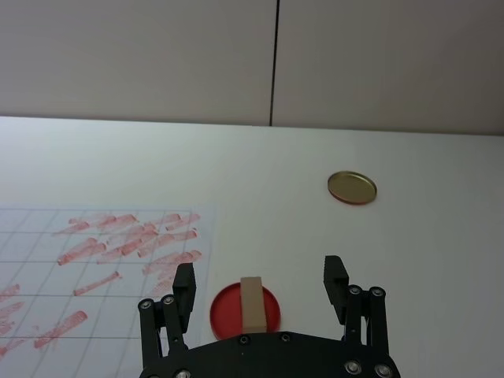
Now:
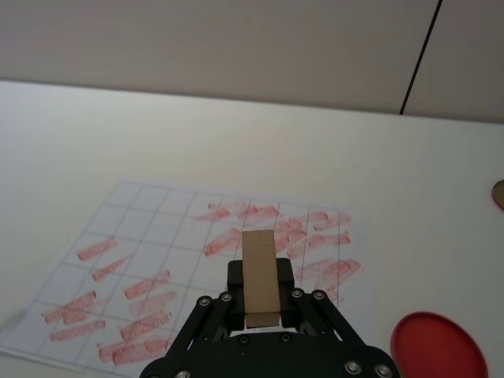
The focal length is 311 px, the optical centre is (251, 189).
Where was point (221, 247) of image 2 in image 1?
[76, 256]
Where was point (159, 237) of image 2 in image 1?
[13, 255]
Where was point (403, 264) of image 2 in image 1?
[239, 248]
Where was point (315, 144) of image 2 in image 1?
[178, 157]
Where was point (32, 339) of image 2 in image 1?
out of view
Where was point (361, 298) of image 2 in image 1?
[197, 280]
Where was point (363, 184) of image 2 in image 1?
[216, 187]
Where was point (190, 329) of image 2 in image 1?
on the gripper
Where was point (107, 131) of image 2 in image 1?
out of view
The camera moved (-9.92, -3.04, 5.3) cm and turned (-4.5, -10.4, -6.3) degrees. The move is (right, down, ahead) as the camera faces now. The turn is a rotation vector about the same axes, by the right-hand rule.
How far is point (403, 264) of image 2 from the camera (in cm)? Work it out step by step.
Match in image 1: (239, 248)
Lens distortion: small
With the camera's turn undone = (239, 248) rotated by (4.5, 10.4, 6.3) degrees = (290, 225)
Disparity in x = 290 − 403 = -113 px
Pixels from centre = 290 − 251 = 39 px
Depth = (focal length × move right − pixels from centre × move ahead) ÷ disparity = (311 × (-9.92) − 39 × 5.3) ÷ (-113) = (-3085.12 − 206.7) ÷ (-113) = -3291.82 ÷ (-113) = 29.1 cm
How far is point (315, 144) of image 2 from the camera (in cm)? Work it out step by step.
Match in image 1: (178, 157)
Lens distortion: small
With the camera's turn undone = (178, 157) rotated by (4.5, 10.4, 6.3) degrees = (240, 128)
Disparity in x = 240 − 315 = -75 px
Pixels from centre = 240 − 251 = -11 px
Depth = (focal length × move right − pixels from centre × move ahead) ÷ disparity = (311 × (-9.92) − (-11) × 5.3) ÷ (-75) = (-3085.12 − (-58.3)) ÷ (-75) = -3026.82 ÷ (-75) = 40.4 cm
